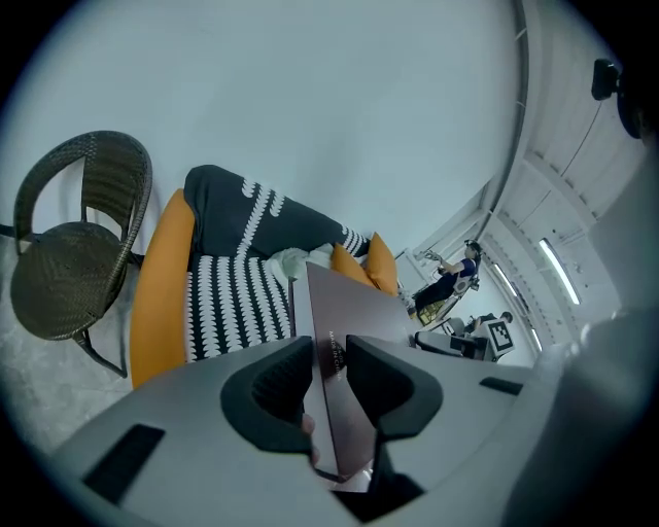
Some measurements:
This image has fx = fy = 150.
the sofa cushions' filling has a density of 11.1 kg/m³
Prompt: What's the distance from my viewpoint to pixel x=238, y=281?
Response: 56.0 cm

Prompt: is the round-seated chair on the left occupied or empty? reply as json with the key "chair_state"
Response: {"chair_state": "empty"}

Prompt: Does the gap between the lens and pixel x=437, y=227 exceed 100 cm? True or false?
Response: true

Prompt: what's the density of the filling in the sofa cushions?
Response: 11.1 kg/m³

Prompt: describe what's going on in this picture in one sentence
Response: a black two-jawed gripper is by a flat brownish-pink box-like item, with an orange sofa with black-and-white covers, a dark woven chair and a person in the background.

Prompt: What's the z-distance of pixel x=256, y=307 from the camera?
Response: 53.7 cm

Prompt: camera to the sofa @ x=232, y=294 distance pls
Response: 50.3 cm

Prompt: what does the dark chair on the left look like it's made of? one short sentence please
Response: it looks like it's made of woven wicker or rattan.

